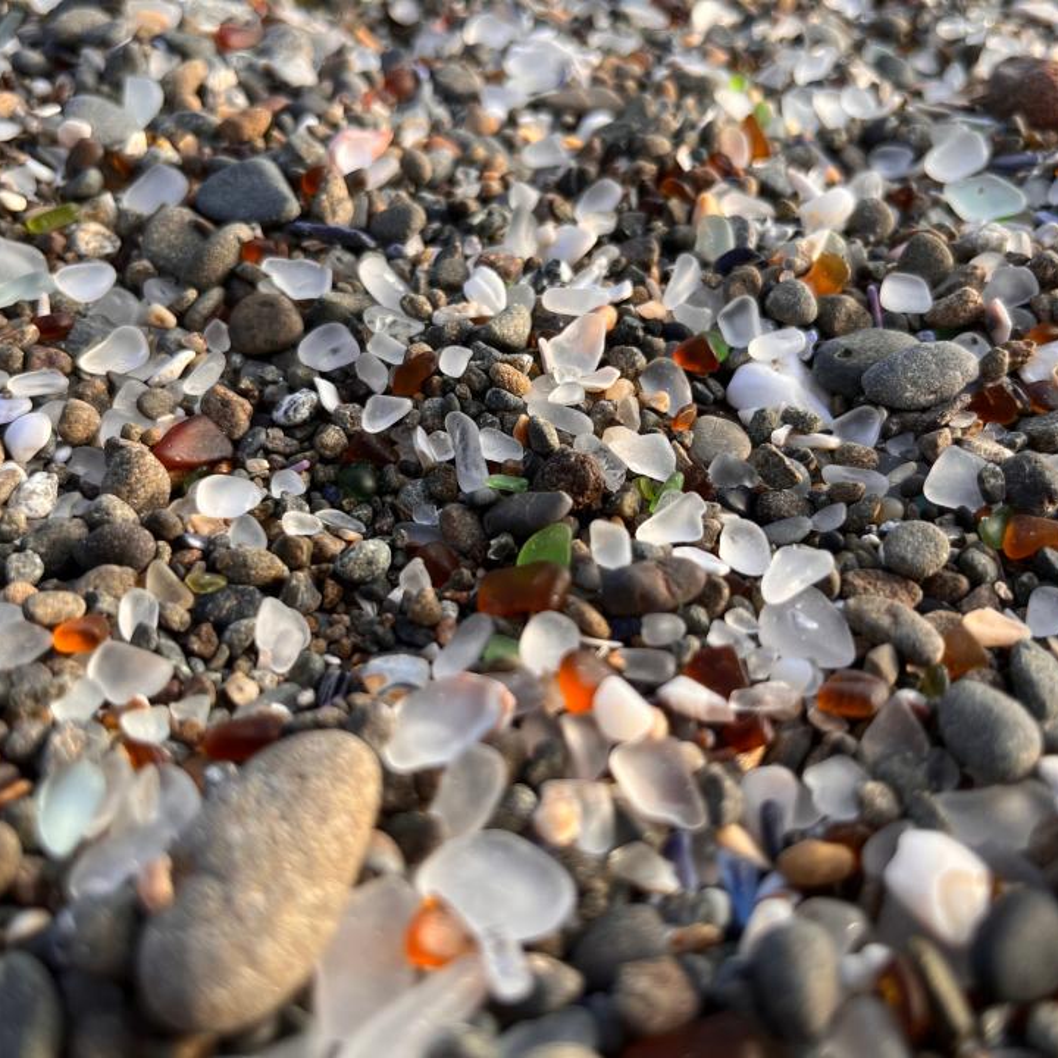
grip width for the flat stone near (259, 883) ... 17 mm.
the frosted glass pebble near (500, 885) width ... 11 mm.
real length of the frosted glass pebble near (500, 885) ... 16 mm.
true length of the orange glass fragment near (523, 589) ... 11 mm.
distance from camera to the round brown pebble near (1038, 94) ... 289 mm.
